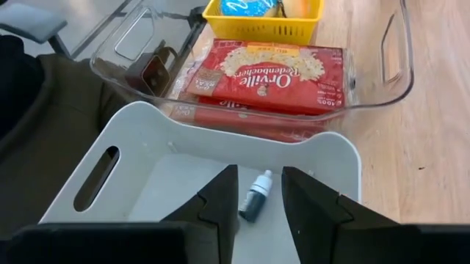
how long the red popcorn packet at pixel (281, 77) is? Measure in inches. -> 6.3 inches
Tell me: the red popcorn packet at pixel (281, 77) or the yellow basket, which is nearer the camera? -> The red popcorn packet
